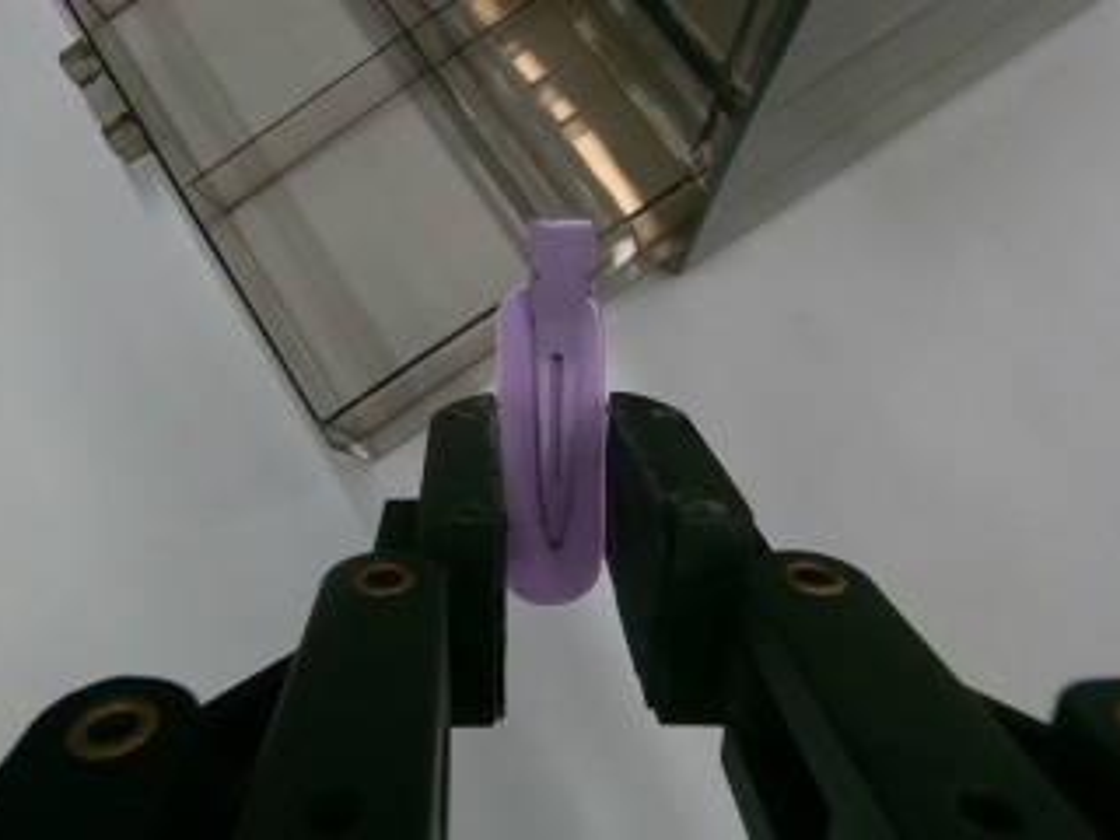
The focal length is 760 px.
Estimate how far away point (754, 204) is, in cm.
16.5
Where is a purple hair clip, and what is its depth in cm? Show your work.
Position in the image: (551, 421)
Opposite edges: (499, 413), (604, 409)
Apparent size = sqrt((604 - 499)^2 + (413 - 409)^2) = 105 px
Actual size ≈ 1.3 cm
Distance = focal length * actual size / apparent size = 760 * 1.3 / 105 = 9.4 cm
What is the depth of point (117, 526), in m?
0.191
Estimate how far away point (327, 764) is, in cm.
5.1
